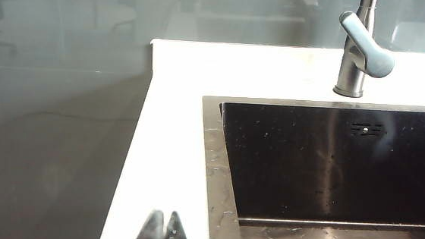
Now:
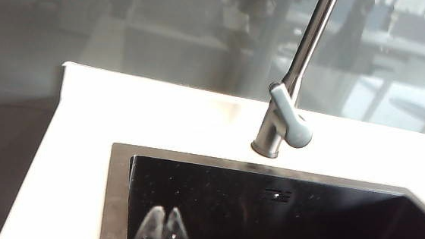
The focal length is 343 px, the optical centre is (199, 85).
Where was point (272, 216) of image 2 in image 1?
[365, 151]
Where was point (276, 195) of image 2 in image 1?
[366, 129]
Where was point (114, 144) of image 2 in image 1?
[203, 97]
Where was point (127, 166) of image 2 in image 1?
[218, 113]
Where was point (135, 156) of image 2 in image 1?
[223, 103]
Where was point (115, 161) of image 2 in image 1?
[207, 111]
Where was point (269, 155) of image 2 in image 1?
[354, 95]
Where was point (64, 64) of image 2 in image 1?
[151, 42]
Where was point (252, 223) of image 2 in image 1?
[345, 160]
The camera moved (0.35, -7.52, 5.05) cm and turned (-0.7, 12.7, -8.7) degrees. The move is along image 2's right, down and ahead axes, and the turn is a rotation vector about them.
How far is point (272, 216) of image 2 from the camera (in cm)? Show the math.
Same point in image 1: (365, 151)
Lens distortion: small
Corrected for the turn = (365, 151) rotated by (0.7, -12.7, 8.7) degrees = (269, 159)
Shift in y = 159 − 216 = -57 px
Pixels from centre = 159 − 85 = 74 px
Depth = (focal length × move down − pixels from centre × move ahead) / shift = (343 × (-7.52) − 74 × 5.05) / (-57) = (-2579.36 − 373.7) / (-57) = -2953.06 / (-57) = 51.8 cm
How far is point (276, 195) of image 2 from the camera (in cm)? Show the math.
Same point in image 1: (366, 129)
Lens distortion: small
Corrected for the turn = (366, 129) rotated by (0.7, -12.7, 8.7) degrees = (273, 139)
Shift in y = 139 − 195 = -56 px
Pixels from centre = 139 − 85 = 54 px
Depth = (focal length × move down − pixels from centre × move ahead) / shift = (343 × (-7.52) − 54 × 5.05) / (-56) = (-2579.36 − 272.7) / (-56) = -2852.06 / (-56) = 50.9 cm
